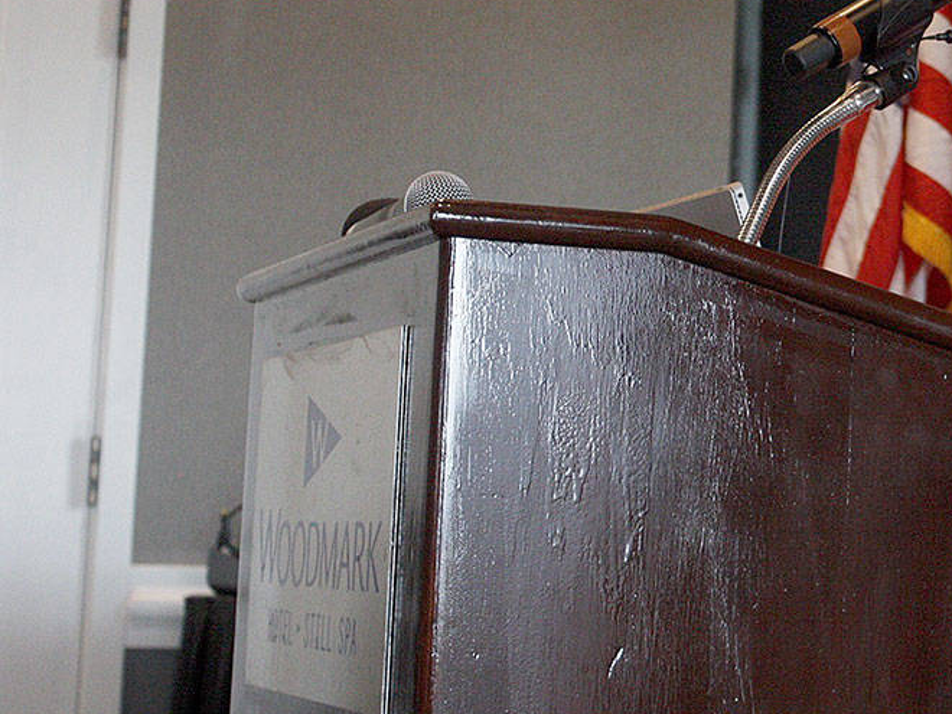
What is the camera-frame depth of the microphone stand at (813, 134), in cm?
406.6
